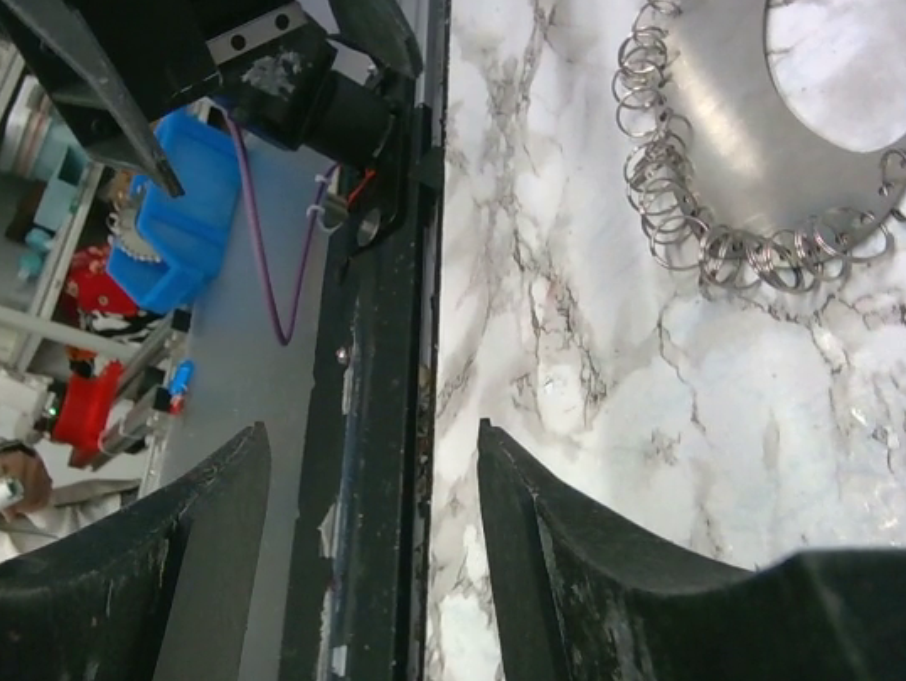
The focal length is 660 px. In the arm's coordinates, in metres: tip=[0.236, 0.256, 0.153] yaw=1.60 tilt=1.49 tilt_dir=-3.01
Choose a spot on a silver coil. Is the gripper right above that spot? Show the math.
Silver coil: pixel (839, 240)
Going straight down, the gripper lands at: (714, 548)
Gap right in the image: about 0.072 m
Gap up in the image: about 0.084 m
Image right, in the arm's axes = (cos(yaw), sin(yaw)) = (cos(1.60), sin(1.60)) = (-0.029, 1.000)
Image up, in the arm's axes = (-sin(yaw), cos(yaw)) = (-1.000, -0.029)
Move = gap right * image right + gap up * image up = 0.072 * (-0.029, 1.000) + 0.084 * (-1.000, -0.029) = (-0.086, 0.070) m
Goal = tip + move = (0.236, 0.256) + (-0.086, 0.070) = (0.150, 0.326) m
Distance to move = sqrt((-0.086)^2 + 0.070^2) = 0.111 m
Lined up (within 0.02 m)? 0.111 >= 0.02, so no
